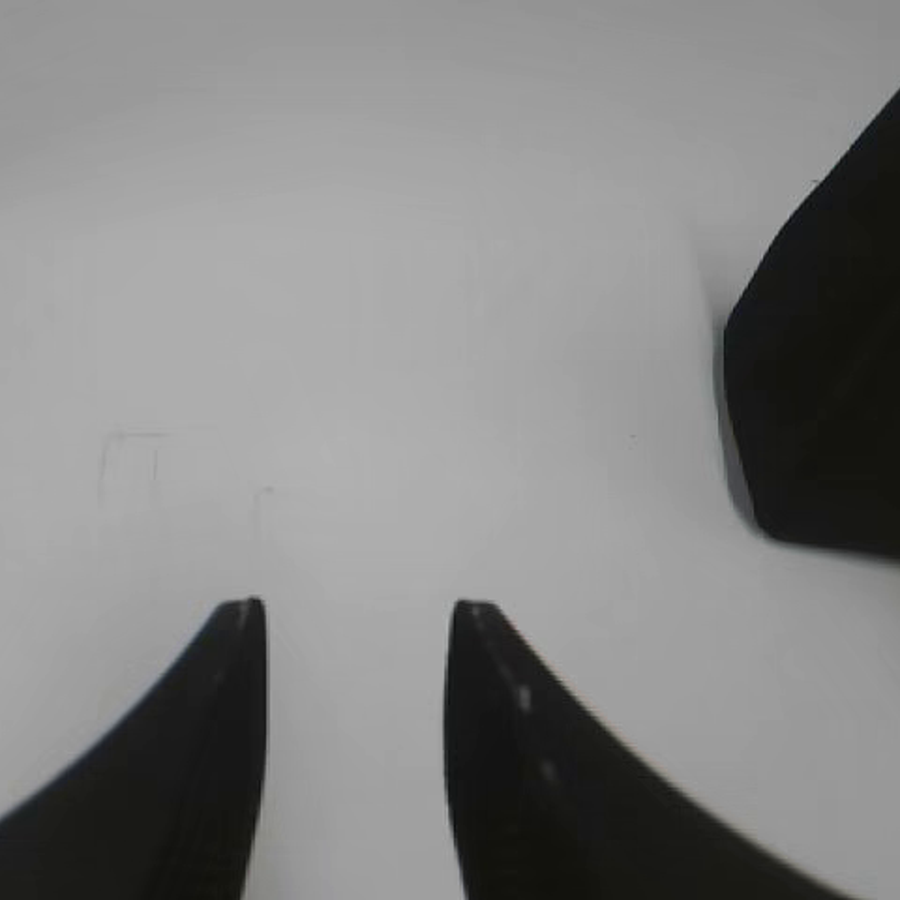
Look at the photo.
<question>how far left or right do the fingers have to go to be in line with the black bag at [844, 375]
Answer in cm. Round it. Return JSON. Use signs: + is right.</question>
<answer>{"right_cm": 16}</answer>
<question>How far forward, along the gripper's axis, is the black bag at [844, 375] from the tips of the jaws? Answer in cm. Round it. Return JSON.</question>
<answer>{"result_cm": 19}</answer>
